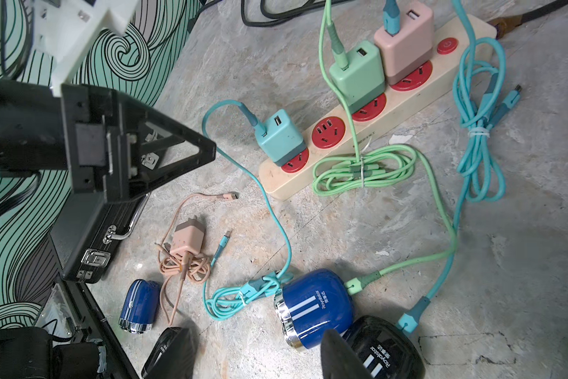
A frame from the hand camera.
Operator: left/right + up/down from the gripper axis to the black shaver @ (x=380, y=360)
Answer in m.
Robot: 0.095 m right; 0.088 m down.
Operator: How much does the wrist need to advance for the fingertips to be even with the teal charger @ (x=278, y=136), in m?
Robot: About 0.186 m.
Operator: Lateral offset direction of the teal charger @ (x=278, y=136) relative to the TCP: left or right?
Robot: Right.
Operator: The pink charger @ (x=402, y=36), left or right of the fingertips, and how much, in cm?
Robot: 12.3 cm right.
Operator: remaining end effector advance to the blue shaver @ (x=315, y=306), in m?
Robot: About 0.091 m.
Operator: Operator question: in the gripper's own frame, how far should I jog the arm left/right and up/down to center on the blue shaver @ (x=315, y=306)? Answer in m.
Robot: 0.055 m right; 0.081 m down.
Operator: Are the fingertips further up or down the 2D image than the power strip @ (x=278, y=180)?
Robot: Down.
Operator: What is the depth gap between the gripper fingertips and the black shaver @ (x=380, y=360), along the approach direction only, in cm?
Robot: About 4.9 cm.
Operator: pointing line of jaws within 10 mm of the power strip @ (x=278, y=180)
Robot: Nope.
